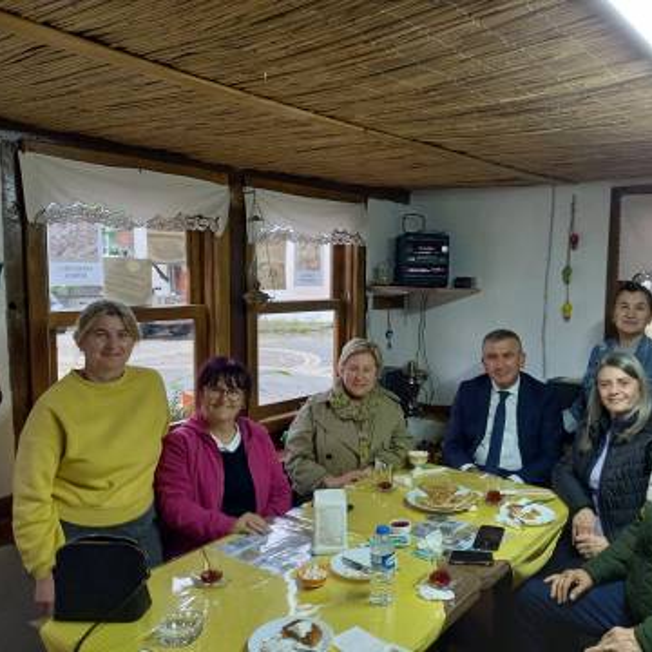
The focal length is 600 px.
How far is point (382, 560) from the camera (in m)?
1.66
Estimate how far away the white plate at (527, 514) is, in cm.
215.6
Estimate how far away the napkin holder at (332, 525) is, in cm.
180.0
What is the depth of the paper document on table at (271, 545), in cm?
183.3
